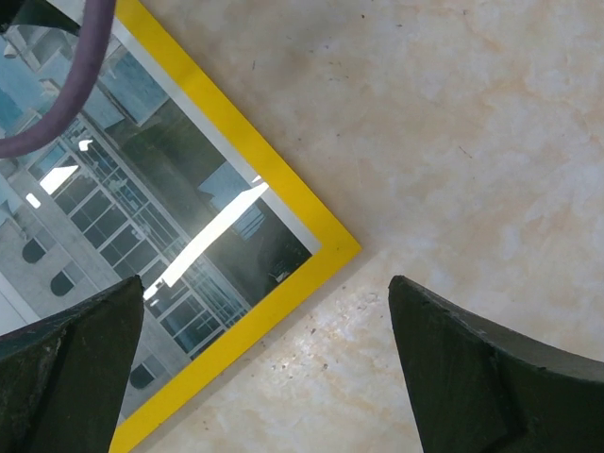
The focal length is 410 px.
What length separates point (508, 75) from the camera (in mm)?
303

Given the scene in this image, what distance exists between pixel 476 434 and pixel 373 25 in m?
0.289

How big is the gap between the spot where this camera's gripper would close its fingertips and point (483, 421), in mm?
83

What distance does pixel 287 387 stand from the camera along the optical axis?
31.8cm

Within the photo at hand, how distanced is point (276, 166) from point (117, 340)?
204 mm

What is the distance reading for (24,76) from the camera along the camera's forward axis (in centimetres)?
30.4

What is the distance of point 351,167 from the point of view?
0.309 metres

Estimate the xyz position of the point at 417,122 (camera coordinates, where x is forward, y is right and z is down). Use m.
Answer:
(0.306, 0.085, -0.077)

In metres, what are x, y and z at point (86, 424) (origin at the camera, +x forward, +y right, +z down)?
(0.098, -0.054, 0.049)

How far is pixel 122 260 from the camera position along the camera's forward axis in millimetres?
314

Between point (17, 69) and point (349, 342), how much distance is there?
335 millimetres

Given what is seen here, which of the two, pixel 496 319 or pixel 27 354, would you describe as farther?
pixel 496 319

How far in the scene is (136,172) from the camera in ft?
1.003

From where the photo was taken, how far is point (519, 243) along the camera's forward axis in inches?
12.13

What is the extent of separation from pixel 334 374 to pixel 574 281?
0.621 feet

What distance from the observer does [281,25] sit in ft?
1.001

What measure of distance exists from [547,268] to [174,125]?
297 mm

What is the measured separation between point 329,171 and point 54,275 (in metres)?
0.237

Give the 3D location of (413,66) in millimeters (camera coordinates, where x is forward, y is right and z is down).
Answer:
(304, 81, -117)

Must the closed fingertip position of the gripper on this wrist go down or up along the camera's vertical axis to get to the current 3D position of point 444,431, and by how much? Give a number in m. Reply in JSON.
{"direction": "down", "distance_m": 0.030}

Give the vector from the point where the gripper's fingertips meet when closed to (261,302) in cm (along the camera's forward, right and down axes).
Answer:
(15.9, -1.8, 3.6)

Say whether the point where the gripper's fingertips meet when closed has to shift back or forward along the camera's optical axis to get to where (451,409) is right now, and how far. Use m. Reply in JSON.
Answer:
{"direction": "back", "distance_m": 0.049}

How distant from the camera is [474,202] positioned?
0.308m

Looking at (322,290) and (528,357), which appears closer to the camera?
(528,357)
